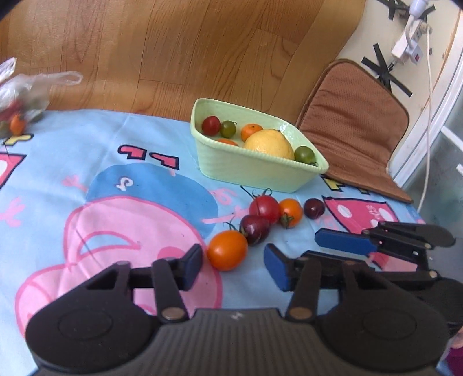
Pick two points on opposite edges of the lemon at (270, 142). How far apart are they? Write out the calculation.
Physical size ~ 5.3 cm
Edge pixels: (249, 136), (292, 148)
Size in the image = sqrt((292 - 249)**2 + (148 - 136)**2) = 45 px
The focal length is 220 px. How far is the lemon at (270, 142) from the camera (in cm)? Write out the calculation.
Depth = focal length * physical size / size in the image = 220 * 5.3 / 45 = 25.9 cm
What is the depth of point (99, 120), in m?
0.264
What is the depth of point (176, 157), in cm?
25.7
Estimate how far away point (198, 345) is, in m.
0.047
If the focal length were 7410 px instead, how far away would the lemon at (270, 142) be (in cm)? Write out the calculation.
Depth = focal length * physical size / size in the image = 7410 * 5.3 / 45 = 872.7 cm
